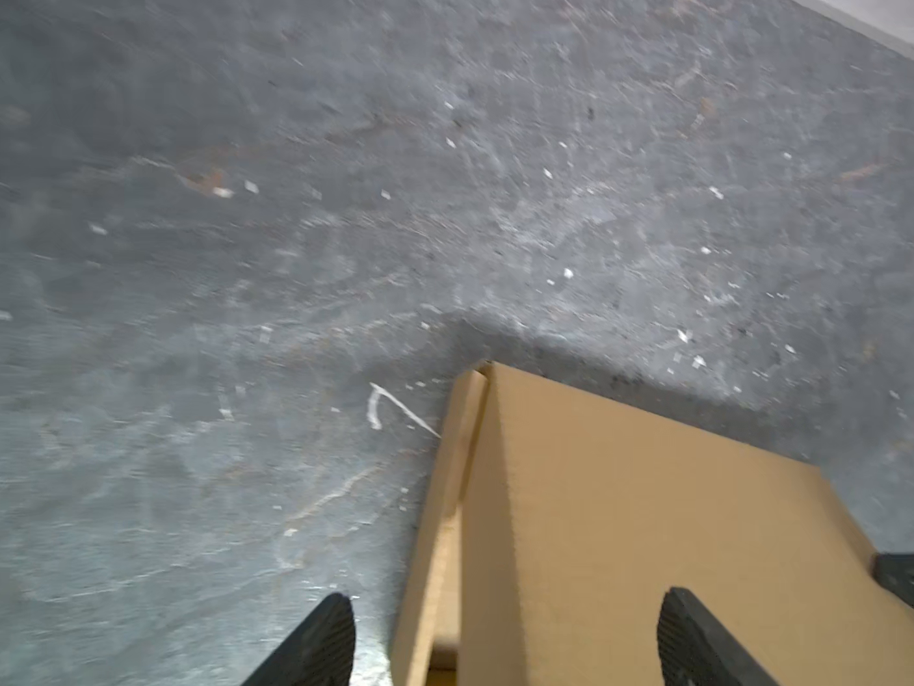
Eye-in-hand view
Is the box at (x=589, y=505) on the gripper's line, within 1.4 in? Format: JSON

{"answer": false}

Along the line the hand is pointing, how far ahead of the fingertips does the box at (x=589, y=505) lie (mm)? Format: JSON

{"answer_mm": 78}

